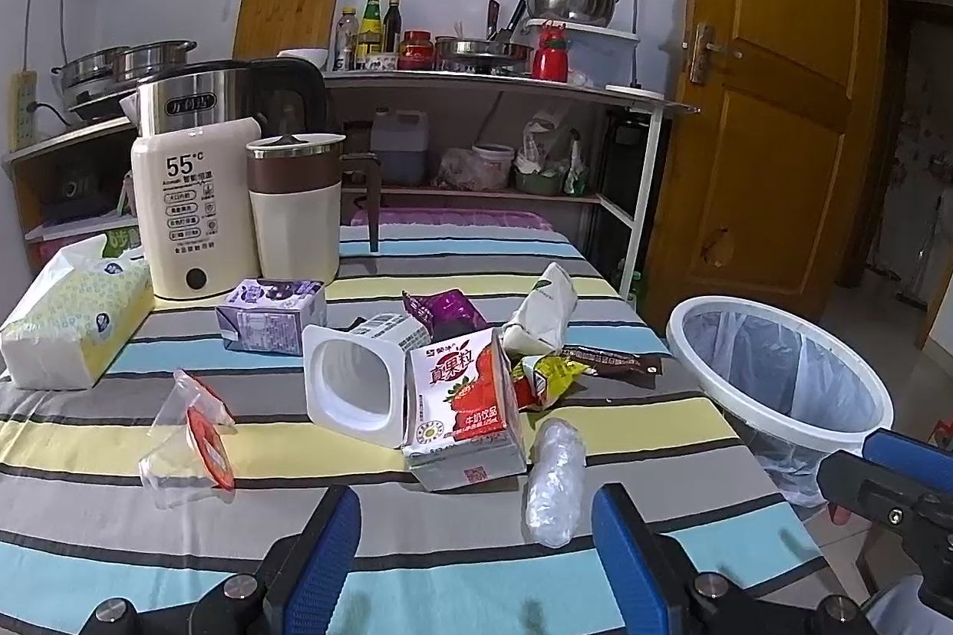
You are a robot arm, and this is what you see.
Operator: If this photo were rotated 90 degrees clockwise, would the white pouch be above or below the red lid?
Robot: below
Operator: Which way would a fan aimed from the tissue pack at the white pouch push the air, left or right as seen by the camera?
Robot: right
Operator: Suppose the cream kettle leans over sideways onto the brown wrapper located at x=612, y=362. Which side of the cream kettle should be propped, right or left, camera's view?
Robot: right
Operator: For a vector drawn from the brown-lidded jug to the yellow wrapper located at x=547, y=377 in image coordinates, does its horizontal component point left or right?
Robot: right
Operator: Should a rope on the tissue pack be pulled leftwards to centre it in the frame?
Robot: no
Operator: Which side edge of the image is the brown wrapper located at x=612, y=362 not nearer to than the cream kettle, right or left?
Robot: left
